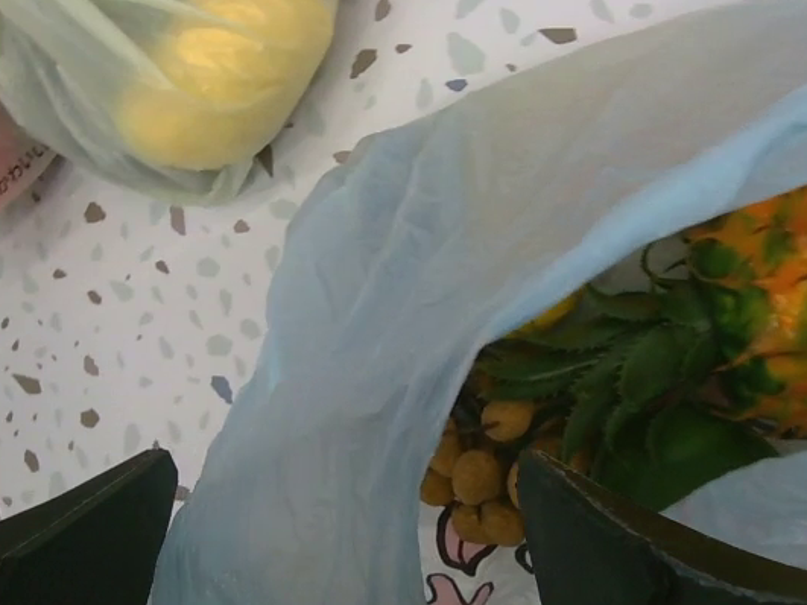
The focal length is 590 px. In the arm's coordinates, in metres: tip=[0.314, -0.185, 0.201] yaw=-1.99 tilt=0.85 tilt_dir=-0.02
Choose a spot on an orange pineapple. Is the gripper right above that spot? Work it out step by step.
Orange pineapple: at (792, 297)
Spot straight below the gripper: (464, 401)
Gap right in the picture ≈ 0.112 m
Gap up in the picture ≈ 0.043 m
Picture right, in the arm's axes = (cos(yaw), sin(yaw)) = (cos(-1.99), sin(-1.99)) = (-0.407, -0.913)
Picture up, in the arm's axes = (-sin(yaw), cos(yaw)) = (0.913, -0.407)
Move = gap right × picture right + gap up × picture up = 0.112 × (-0.407, -0.913) + 0.043 × (0.913, -0.407) = (-0.006, -0.120) m
Goal = tip + move = (0.314, -0.185) + (-0.006, -0.120) = (0.308, -0.305) m
Length of the move = √((-0.006)² + (-0.120)²) = 0.120 m
Lined up (within 0.02 m)? 0.120 ≥ 0.02, so no
